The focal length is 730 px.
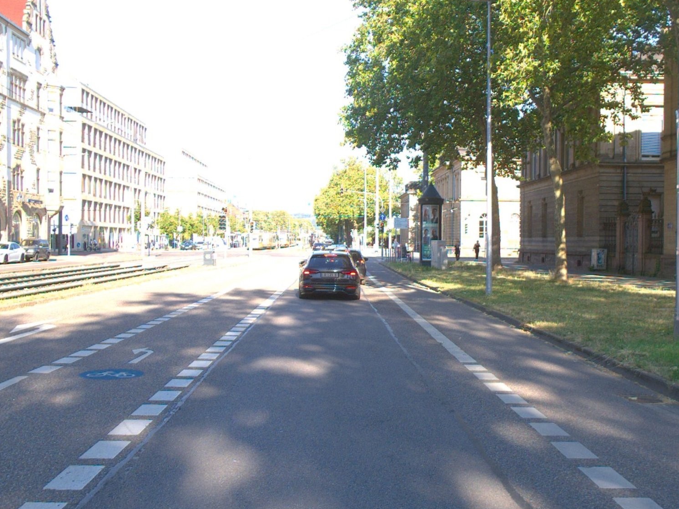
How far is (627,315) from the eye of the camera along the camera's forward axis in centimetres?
1460

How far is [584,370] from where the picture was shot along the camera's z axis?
32.1 feet

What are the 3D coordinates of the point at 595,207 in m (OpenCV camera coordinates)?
(13.49, -2.35, 38.32)

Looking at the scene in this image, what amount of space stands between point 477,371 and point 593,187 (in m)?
31.8

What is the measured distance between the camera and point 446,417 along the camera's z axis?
687cm

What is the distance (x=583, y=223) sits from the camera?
4091 centimetres

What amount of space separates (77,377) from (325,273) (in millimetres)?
13465

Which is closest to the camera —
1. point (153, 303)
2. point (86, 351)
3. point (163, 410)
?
point (163, 410)

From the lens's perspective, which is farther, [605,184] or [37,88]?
[37,88]

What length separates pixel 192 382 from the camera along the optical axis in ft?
27.9

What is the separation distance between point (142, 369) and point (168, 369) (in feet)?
1.04

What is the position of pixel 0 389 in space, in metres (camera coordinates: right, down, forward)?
(-3.61, 1.37, 7.95)

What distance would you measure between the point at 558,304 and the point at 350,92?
961 inches

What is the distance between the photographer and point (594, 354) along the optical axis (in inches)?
420

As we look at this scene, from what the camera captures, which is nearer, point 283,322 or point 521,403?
point 521,403

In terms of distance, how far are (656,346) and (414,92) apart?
23.8 meters

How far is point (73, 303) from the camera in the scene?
18523mm

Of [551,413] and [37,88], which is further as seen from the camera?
[37,88]

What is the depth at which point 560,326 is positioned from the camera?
1355cm

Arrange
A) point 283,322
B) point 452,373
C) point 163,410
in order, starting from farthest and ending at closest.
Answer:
point 283,322, point 452,373, point 163,410

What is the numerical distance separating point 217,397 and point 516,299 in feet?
43.5

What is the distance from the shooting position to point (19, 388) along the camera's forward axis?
8.00 m

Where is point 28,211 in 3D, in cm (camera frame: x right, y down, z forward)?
(-2715, -362, 6517)
